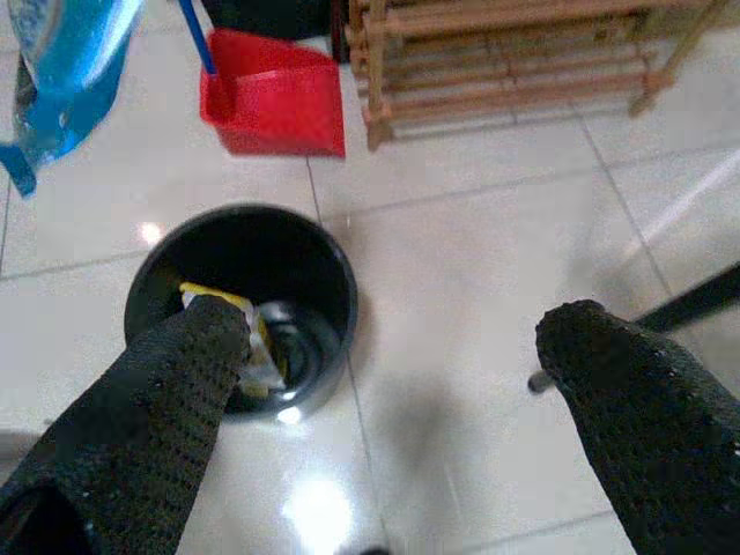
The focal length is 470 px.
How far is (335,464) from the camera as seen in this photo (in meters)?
0.645

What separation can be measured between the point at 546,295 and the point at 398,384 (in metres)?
0.275

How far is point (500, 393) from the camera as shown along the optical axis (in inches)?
26.58

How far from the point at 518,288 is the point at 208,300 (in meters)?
0.700

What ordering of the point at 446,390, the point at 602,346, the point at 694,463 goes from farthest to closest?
the point at 446,390 > the point at 602,346 > the point at 694,463

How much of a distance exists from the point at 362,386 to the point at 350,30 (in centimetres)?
60.4

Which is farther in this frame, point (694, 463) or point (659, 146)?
point (659, 146)

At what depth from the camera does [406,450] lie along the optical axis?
65.2cm

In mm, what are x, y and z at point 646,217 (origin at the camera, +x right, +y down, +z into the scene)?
(479, -98, 796)

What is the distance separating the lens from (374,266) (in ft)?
2.499

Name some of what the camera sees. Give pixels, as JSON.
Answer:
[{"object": "yellow packet", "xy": [256, 335]}]

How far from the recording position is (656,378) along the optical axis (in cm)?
6.9

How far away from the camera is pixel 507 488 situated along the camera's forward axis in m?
0.627

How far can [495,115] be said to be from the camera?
875 millimetres

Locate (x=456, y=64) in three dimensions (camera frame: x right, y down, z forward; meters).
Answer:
(0.166, -0.397, 0.876)

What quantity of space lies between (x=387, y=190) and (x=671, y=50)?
60.8 cm

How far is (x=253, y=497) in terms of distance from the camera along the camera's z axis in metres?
0.623

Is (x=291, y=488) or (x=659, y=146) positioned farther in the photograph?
(x=659, y=146)
